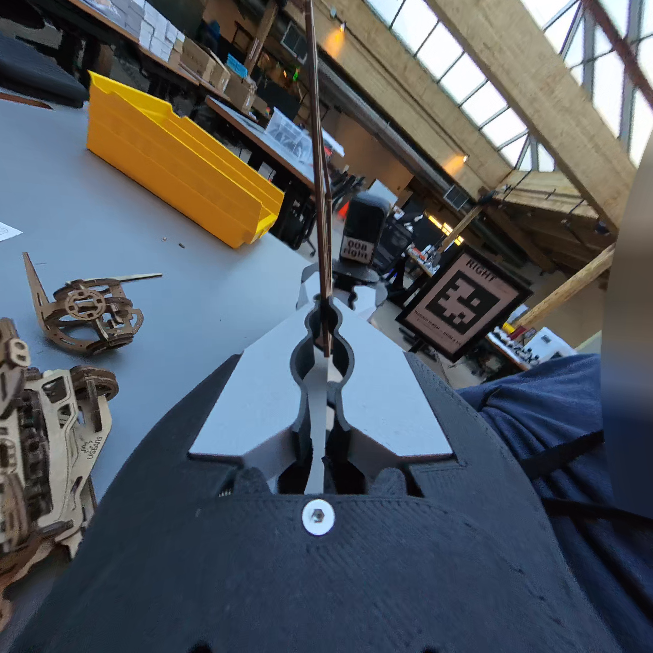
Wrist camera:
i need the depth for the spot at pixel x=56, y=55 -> Looks like 254.0 cm.
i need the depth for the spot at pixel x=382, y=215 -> Looks like 30.6 cm.
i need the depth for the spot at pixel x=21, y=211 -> Looks like 26.9 cm.
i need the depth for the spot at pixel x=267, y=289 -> Looks like 47.5 cm.
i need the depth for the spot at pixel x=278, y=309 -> Looks like 44.8 cm.
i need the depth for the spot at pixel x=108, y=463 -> Looks like 17.3 cm.
